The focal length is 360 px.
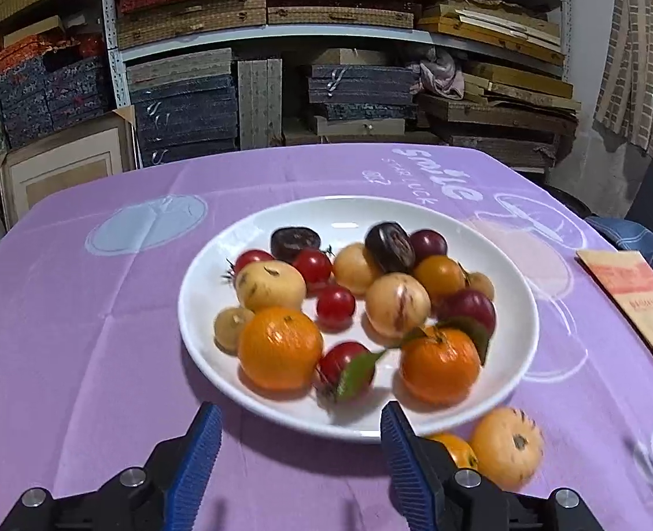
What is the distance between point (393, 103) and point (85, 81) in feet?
3.946

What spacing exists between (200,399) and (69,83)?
58.08 inches

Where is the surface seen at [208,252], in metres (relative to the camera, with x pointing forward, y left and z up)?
(0.272, 0.093, 0.012)

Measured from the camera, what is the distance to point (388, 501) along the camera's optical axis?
150 millimetres

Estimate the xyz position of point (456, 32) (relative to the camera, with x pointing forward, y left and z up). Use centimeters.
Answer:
(108.1, -50.0, 90.2)

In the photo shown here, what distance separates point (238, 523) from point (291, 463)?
0.044m

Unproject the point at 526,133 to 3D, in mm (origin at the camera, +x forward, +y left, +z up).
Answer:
(1341, -889, 619)

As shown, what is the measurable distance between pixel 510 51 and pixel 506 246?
1.352 metres

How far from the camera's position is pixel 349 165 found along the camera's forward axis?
0.560 meters

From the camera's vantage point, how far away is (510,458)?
0.138 meters

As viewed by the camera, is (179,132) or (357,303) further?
(179,132)

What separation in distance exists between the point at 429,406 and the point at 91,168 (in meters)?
1.347

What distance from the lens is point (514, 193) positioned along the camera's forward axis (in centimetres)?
51.3

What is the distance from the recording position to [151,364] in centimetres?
22.2

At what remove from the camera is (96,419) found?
179mm

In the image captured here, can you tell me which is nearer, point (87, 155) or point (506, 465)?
point (506, 465)

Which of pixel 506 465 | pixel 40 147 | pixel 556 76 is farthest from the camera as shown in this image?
pixel 556 76

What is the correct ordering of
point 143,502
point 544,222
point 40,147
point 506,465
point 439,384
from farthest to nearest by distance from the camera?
point 40,147 > point 544,222 > point 439,384 > point 506,465 > point 143,502

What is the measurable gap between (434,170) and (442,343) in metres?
0.453

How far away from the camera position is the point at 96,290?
29.5 centimetres

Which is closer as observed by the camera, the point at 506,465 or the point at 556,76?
the point at 506,465

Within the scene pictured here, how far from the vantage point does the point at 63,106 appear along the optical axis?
1.039 metres

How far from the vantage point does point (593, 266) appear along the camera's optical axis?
13.04 inches
